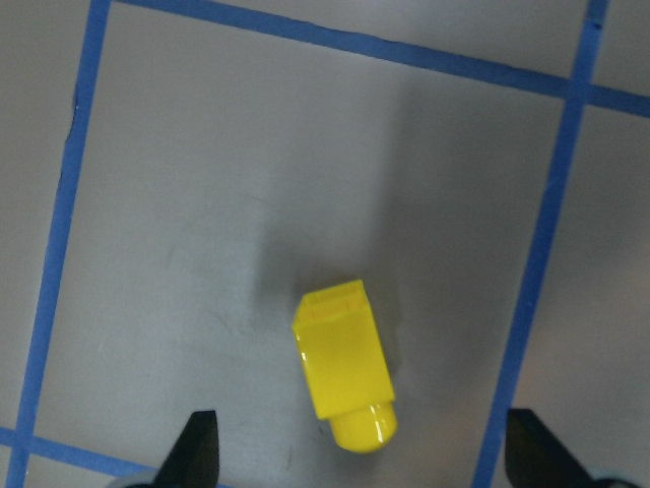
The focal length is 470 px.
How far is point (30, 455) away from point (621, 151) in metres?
0.345

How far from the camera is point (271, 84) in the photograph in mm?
233

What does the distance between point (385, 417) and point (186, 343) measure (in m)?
0.114

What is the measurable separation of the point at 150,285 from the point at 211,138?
8.2cm

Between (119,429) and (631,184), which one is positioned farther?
(119,429)

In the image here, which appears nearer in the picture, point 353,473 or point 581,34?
point 581,34

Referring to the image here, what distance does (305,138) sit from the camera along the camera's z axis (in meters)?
0.235

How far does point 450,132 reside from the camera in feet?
0.760

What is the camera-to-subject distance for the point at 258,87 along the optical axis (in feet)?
0.765

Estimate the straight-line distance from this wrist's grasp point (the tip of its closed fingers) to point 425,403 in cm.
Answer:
9.5

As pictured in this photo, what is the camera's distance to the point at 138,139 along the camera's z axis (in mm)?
238

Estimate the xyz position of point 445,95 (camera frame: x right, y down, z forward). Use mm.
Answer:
(57, -74, 230)

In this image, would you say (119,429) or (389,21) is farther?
(119,429)

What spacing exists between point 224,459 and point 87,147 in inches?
6.97

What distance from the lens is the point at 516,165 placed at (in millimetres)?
232

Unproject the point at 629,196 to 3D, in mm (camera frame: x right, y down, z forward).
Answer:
(149, -24, 232)

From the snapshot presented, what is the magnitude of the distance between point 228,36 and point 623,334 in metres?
0.248

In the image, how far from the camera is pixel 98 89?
0.236m

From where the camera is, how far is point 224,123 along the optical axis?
23.5 cm

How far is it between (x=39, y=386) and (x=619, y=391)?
304 millimetres

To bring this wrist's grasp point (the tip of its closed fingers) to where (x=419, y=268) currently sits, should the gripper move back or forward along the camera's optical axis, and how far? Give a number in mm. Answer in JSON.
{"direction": "forward", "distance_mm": 78}

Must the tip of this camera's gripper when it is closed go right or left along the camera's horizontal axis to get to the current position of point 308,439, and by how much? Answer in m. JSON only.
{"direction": "left", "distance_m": 0.023}

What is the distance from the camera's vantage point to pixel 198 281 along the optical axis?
243 mm

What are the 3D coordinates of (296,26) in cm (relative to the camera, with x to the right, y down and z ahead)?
(-1.5, -10.7, 23.0)

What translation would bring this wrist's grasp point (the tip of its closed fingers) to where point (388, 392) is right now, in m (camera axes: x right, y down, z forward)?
(0.011, -0.001, 0.022)
